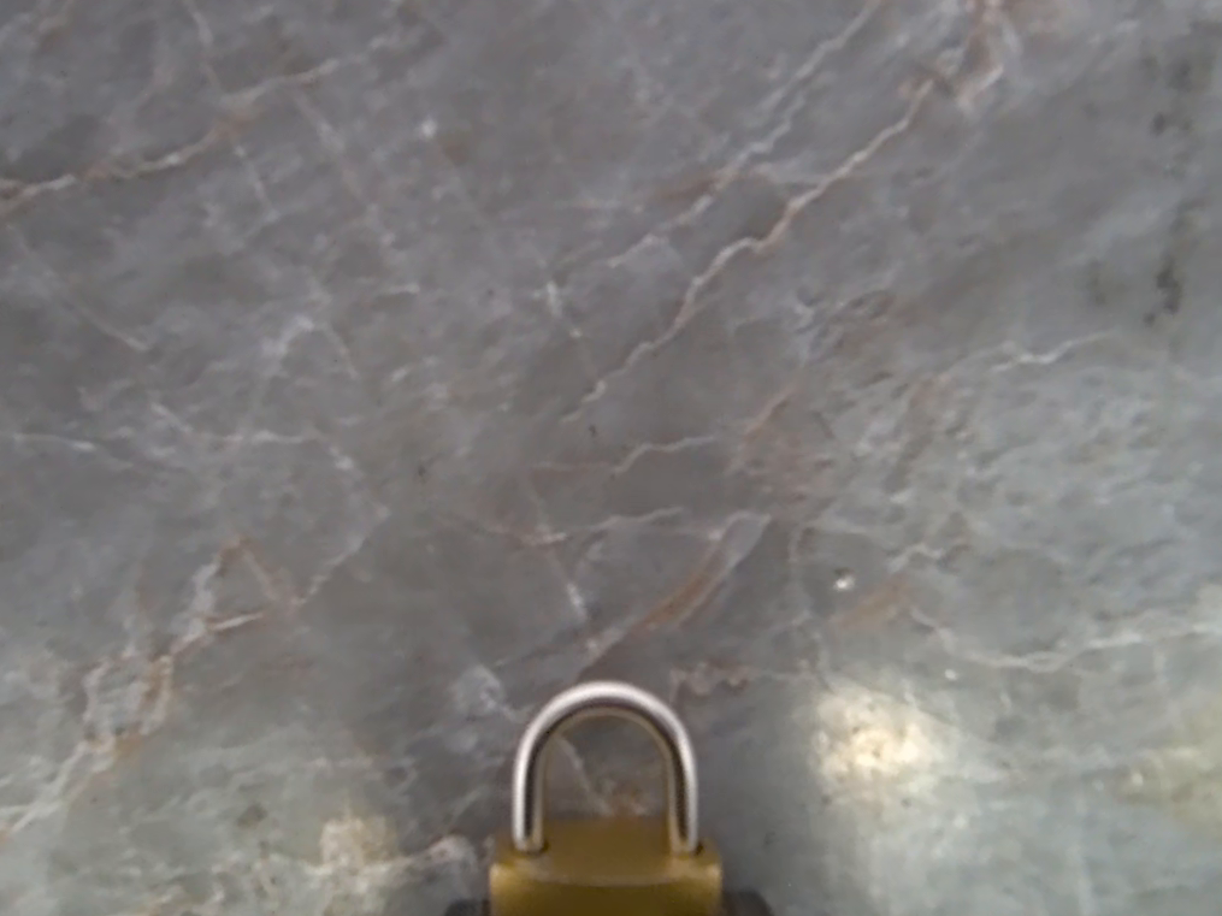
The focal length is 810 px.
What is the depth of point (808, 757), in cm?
9.4
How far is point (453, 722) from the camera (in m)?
0.094
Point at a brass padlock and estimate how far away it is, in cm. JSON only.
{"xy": [601, 898], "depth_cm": 8.8}
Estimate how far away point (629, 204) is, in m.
0.085
